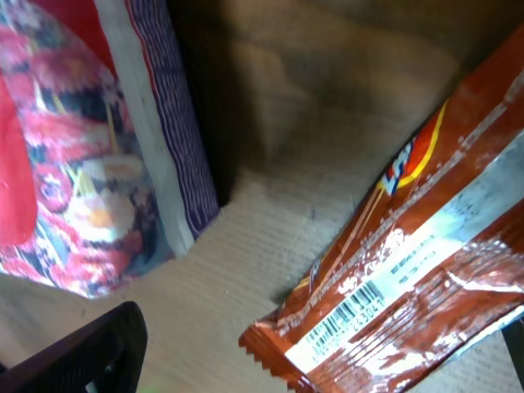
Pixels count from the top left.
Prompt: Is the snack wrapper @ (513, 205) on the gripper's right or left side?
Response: right

